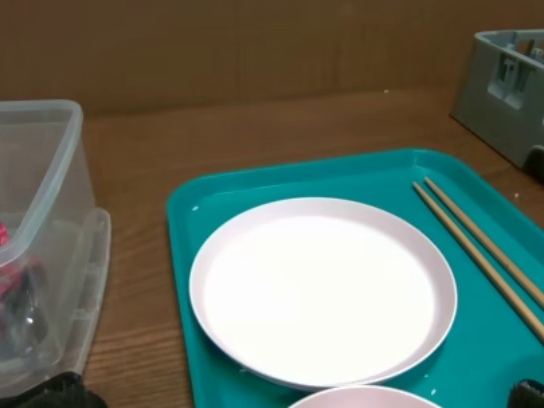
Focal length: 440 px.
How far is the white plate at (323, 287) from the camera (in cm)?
30.4
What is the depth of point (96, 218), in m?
0.364
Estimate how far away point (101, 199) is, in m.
0.412
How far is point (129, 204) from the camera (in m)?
0.406
